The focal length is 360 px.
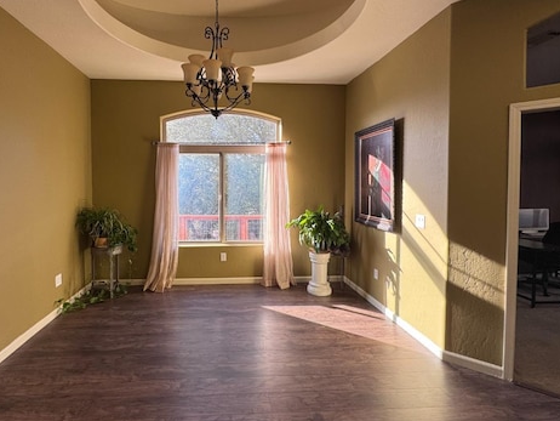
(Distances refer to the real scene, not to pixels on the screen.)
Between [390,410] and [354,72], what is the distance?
148 inches

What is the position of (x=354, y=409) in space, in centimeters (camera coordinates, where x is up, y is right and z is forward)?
(-129, 46, 246)

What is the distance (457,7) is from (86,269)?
4.94m

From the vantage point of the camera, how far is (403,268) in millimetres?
3842

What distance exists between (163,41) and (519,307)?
515 cm

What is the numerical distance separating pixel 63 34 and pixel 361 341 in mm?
4047

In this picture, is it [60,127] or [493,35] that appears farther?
[60,127]

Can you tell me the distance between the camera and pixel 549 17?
8.82 feet

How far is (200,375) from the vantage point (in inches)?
108

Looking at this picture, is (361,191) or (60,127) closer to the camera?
(60,127)

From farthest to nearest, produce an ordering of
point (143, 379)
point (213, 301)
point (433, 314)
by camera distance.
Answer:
1. point (213, 301)
2. point (433, 314)
3. point (143, 379)

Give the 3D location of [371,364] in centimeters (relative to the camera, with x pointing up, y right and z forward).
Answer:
(-124, 72, 307)

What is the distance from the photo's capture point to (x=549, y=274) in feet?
18.3

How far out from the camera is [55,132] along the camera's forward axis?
11.7ft

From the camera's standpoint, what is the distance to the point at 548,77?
11.3ft

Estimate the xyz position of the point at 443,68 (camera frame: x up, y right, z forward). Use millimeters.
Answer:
(1191, 1333, 3103)

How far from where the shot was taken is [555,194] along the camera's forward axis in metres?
6.32

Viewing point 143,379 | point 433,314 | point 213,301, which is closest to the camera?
point 143,379

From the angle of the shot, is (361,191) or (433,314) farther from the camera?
(361,191)

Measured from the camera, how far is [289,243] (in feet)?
16.8

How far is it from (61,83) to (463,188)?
415 cm

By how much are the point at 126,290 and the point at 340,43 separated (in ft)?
13.0

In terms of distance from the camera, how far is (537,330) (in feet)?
12.9
